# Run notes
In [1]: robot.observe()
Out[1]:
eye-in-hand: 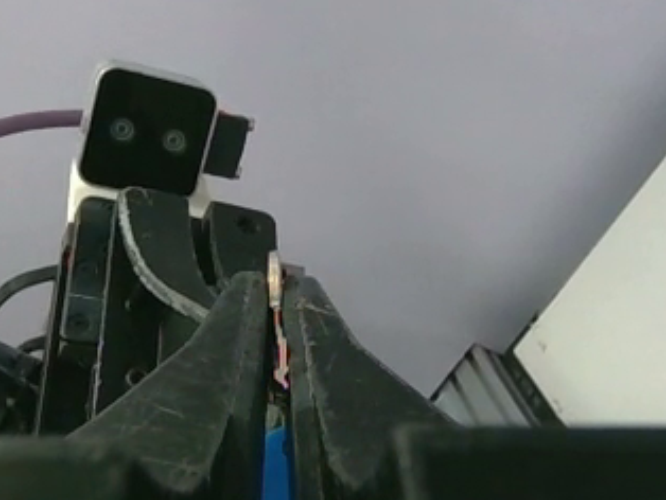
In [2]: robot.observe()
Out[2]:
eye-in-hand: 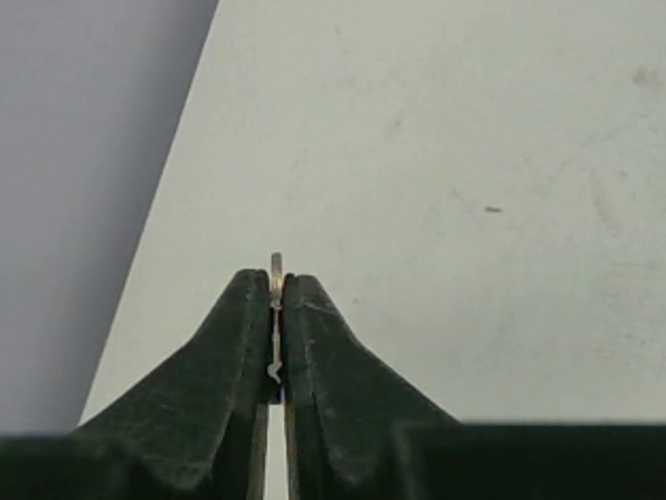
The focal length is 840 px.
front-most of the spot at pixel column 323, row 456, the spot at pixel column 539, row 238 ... The spot at pixel column 323, row 456
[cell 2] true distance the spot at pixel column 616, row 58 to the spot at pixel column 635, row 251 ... 139 millimetres
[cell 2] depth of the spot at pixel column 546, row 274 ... 539 millimetres
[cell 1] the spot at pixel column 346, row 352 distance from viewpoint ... 105 millimetres
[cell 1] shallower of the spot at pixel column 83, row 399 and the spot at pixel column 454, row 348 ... The spot at pixel column 83, row 399
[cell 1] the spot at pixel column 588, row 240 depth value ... 857 millimetres
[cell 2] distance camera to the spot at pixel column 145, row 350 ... 770 millimetres
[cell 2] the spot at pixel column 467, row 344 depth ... 559 millimetres
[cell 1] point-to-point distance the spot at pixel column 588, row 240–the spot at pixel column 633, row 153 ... 98 millimetres
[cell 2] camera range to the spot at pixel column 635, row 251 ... 506 millimetres
